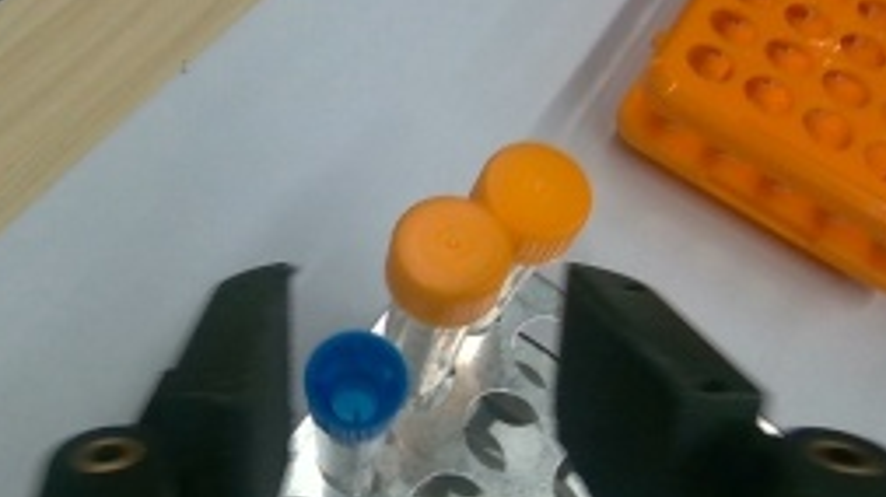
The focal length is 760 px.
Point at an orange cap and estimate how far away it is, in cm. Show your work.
Location: (453, 246)
Opposite edges: (423, 321), (471, 201)
Size in pixels = √((471 − 423)² + (321 − 201)²) = 129 px
Physical size ≈ 2.2 cm
Depth = focal length × physical size ÷ size in pixels = 760 × 2.2 ÷ 129 = 13.0 cm
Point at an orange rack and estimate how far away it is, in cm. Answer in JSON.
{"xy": [835, 96], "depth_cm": 27.0}
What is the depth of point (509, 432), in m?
0.172
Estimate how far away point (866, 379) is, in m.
0.270
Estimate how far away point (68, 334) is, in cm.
24.6
